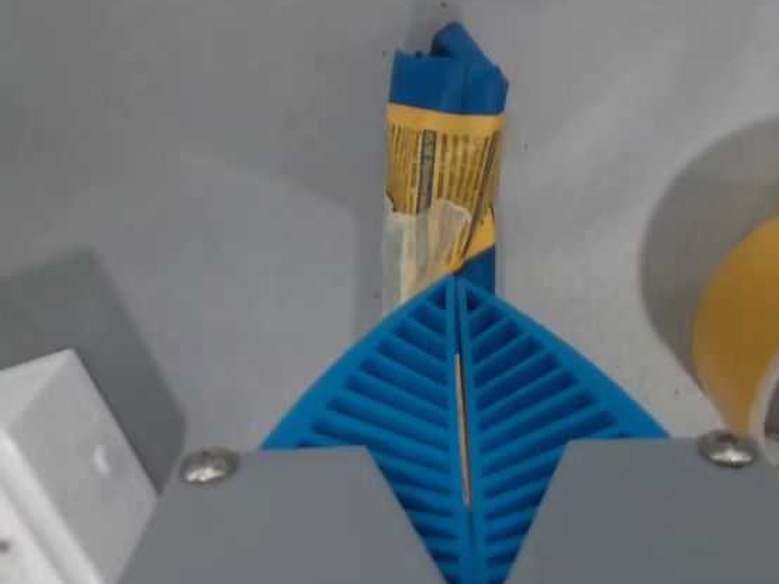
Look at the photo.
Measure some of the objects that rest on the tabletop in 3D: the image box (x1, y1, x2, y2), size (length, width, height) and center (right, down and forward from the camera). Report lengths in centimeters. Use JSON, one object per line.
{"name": "blue yellow folded wrapper", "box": [382, 23, 508, 310], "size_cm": [6.6, 2.9, 3.7], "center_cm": [1.3, -3.2, 21.8]}

